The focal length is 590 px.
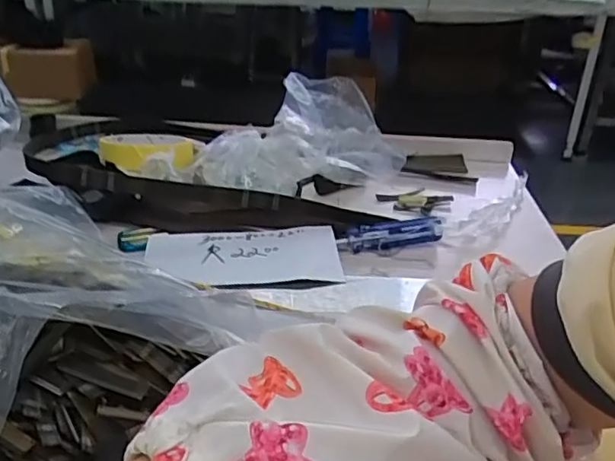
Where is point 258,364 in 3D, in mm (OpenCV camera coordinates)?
(-22, 61, 270)

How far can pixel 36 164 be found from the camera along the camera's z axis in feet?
1.823

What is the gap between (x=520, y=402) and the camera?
26.5 centimetres

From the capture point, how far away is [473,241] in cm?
54.6

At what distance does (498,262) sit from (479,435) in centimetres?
10.7

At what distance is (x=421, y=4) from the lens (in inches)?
93.85

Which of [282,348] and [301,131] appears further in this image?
[301,131]

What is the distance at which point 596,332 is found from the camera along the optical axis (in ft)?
0.812

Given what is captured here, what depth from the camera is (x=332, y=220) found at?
0.530 metres

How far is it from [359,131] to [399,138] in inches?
4.97

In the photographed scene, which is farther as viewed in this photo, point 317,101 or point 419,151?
point 419,151

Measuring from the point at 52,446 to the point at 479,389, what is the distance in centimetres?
20.6

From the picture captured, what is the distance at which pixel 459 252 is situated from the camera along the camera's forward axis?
1.779 feet

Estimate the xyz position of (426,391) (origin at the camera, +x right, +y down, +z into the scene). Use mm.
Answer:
(51, 68, 252)

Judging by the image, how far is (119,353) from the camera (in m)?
0.346

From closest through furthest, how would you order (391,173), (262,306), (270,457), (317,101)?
(270,457) → (262,306) → (317,101) → (391,173)

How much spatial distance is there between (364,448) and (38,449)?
6.56 inches

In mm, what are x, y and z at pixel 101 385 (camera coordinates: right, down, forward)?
(-113, 85, 326)

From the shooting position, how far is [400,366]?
0.256 meters

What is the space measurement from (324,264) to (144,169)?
206 millimetres

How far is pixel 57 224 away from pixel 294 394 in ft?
0.974

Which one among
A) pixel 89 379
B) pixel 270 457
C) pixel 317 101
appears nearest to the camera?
pixel 270 457

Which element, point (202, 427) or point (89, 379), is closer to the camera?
point (202, 427)
